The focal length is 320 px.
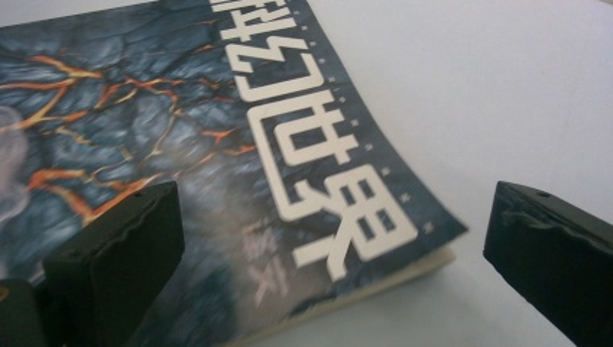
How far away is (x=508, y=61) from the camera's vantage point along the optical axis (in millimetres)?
172

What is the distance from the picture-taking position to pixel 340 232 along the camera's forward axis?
0.325 ft

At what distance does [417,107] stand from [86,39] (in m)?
0.18

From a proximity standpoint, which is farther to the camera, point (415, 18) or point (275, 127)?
point (415, 18)

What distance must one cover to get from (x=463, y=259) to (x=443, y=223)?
1.9 cm

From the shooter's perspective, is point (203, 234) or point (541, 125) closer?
point (203, 234)

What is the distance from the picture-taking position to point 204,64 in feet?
0.54

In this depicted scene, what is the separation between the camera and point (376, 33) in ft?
0.59

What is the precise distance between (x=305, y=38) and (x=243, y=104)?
0.06 m

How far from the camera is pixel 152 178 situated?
114 mm

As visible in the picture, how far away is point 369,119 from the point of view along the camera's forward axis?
146 mm

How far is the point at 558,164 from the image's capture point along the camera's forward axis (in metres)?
0.14

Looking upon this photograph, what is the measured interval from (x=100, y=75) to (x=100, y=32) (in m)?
0.04

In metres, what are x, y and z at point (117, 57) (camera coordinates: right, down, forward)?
(-0.099, -0.061, 0.164)

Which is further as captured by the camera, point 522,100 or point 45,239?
point 522,100

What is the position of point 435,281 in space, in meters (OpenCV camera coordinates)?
(0.048, 0.040, 0.116)

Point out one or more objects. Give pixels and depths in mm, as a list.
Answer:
- magazine (318, 180): 123 mm

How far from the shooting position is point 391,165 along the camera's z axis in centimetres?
11.9
